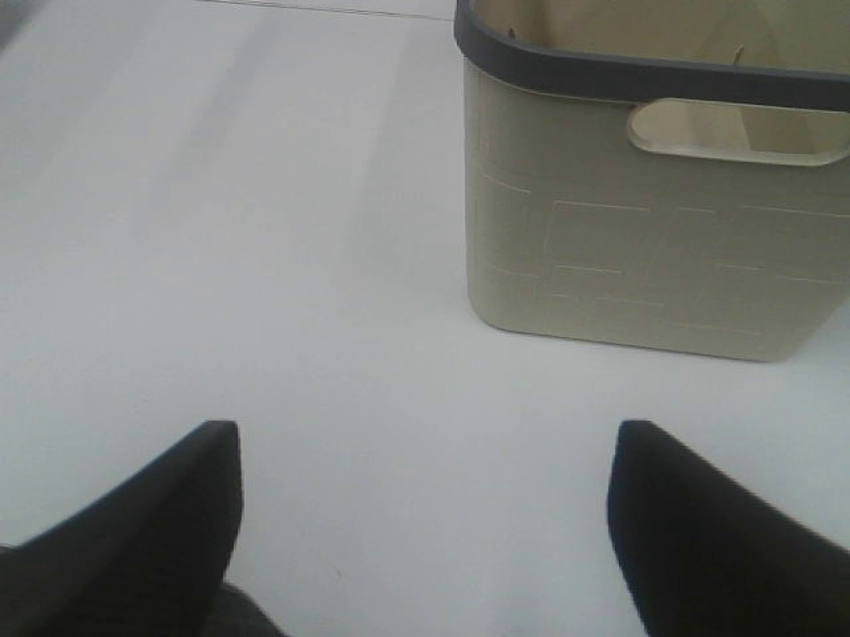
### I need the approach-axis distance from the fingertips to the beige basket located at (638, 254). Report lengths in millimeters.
Close to 230 mm.

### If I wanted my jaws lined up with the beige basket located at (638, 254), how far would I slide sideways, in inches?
About 4.6 in to the right, I think.

